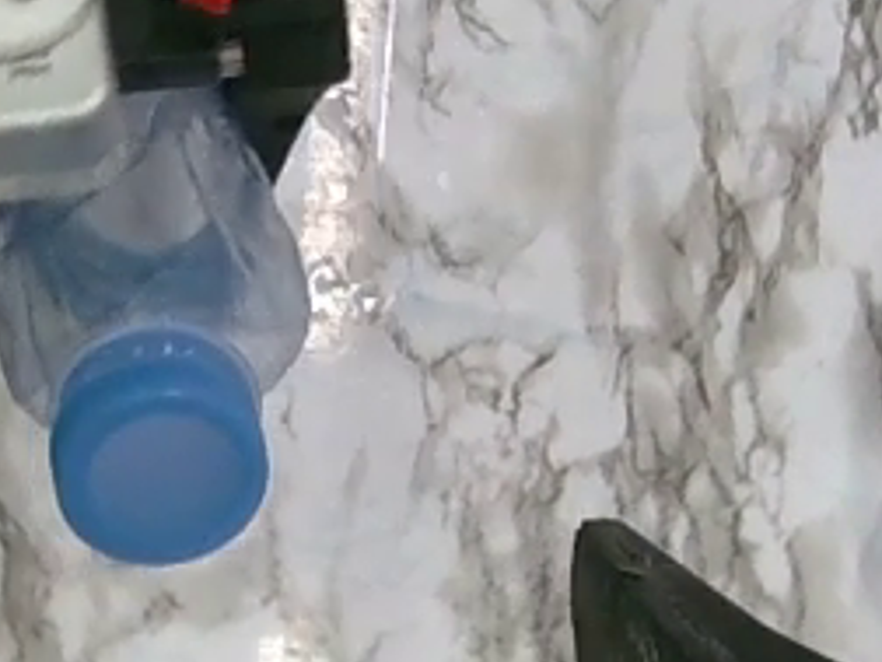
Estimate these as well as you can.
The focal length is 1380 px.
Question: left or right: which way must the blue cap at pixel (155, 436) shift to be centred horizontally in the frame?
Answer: right

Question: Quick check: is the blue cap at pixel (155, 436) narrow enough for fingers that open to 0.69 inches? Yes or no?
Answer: no

